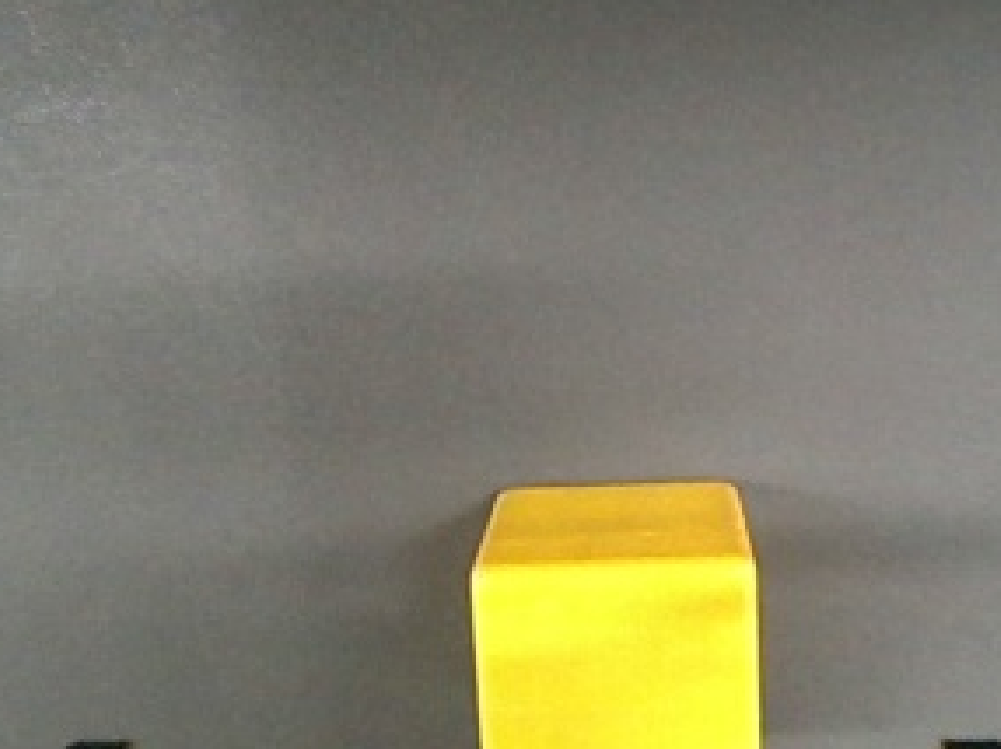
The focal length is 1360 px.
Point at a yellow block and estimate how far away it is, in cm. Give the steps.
Position in the image: (617, 673)
Endpoints: (478, 658), (758, 649)
Span in the image = sqrt((758 - 478)^2 + (658 - 649)^2) = 280 px
Actual span ≈ 4.9 cm
Distance = focal length * actual span / span in the image = 1360 * 4.9 / 280 = 23.8 cm
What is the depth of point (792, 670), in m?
0.291
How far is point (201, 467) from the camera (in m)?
0.286
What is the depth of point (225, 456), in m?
0.286
